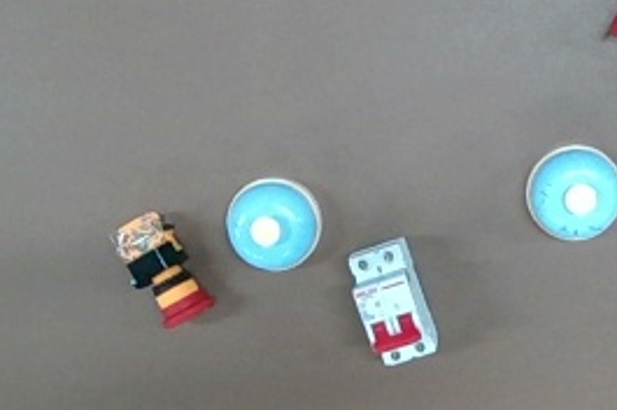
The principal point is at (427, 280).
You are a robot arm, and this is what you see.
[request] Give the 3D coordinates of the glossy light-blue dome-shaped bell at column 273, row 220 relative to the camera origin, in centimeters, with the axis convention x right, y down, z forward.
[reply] (-9.9, -3.9, 58.6)
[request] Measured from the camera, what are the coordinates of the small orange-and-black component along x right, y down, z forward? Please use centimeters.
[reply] (-18.5, -2.2, 60.5)
